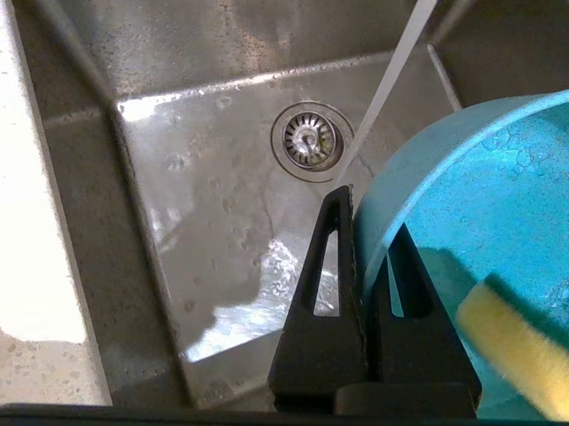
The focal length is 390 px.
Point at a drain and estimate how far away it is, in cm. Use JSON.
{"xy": [312, 129], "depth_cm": 52.0}
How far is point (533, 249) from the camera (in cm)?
17.5
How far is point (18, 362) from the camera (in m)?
0.208
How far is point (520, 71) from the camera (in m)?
0.462
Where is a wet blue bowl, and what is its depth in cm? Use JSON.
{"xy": [538, 188], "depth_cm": 16.3}
